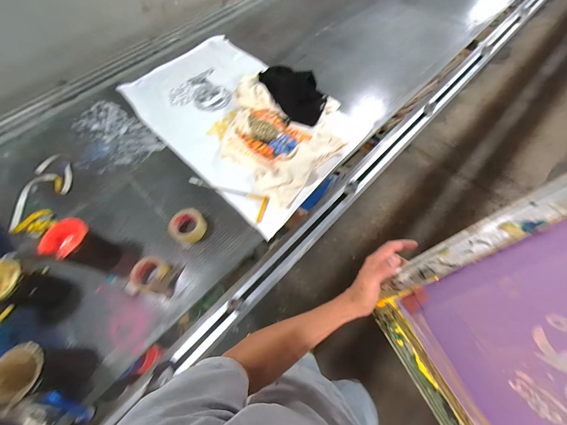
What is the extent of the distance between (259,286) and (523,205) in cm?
56.1

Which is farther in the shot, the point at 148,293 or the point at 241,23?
the point at 241,23

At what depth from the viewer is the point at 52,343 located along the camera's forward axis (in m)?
0.60

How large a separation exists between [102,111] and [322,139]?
94.2 centimetres

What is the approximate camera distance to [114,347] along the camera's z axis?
0.61 meters

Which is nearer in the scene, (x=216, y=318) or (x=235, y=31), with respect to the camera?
(x=216, y=318)

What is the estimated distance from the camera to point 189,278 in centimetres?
71.0

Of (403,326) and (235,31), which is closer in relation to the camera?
(403,326)

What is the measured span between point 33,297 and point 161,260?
11.15 inches

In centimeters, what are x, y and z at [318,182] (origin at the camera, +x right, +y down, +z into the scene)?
(12.1, -10.6, 84.6)

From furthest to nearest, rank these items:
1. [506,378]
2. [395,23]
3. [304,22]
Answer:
[304,22] > [395,23] > [506,378]

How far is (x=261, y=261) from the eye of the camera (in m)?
0.72

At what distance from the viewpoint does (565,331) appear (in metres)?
0.30

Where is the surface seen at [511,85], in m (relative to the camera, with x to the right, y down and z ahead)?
(1.822, -1.013, 1.927)

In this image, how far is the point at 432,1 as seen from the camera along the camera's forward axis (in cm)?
129.0

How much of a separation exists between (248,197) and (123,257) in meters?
0.43

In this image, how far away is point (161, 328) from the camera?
63.6 centimetres

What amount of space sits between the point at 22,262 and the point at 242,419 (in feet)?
2.02

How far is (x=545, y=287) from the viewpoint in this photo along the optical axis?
0.32m

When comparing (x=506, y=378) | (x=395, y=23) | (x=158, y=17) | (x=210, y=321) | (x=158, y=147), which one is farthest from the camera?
(x=158, y=17)

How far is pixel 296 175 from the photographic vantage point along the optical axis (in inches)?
32.84

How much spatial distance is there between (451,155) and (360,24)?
1092 millimetres

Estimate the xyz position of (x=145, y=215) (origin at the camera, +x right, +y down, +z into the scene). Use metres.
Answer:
(-0.458, 0.011, 0.803)
